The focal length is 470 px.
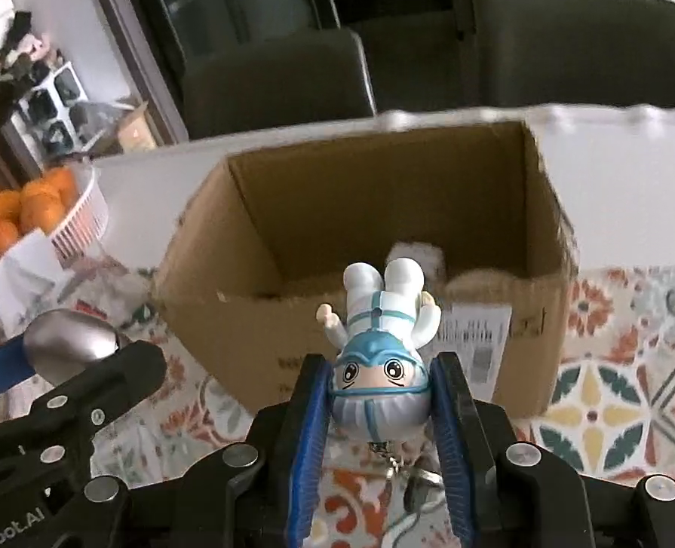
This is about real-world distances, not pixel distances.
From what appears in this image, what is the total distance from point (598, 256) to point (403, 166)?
206 millimetres

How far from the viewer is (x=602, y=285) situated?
0.36 metres

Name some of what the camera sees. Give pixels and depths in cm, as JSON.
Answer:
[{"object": "upside-down figurine", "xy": [382, 359], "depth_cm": 11.1}]

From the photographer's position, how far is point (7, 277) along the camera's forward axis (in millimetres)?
408

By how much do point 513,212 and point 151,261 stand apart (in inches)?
17.06

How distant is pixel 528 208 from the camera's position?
1.049ft

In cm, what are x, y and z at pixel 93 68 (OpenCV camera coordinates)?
(-108.3, -86.6, 167.7)

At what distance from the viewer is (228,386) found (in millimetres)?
331

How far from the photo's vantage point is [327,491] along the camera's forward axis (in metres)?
0.31

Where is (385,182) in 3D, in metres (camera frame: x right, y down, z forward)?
(0.036, -0.069, 0.346)

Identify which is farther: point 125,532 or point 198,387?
point 198,387

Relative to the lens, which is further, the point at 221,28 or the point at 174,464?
the point at 221,28

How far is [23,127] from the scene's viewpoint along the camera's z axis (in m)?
1.71

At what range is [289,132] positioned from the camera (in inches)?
27.21

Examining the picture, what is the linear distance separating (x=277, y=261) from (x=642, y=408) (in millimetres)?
338

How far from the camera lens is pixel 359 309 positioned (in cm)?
12.7

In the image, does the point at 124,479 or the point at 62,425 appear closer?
the point at 62,425

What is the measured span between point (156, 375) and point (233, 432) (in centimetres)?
23.0
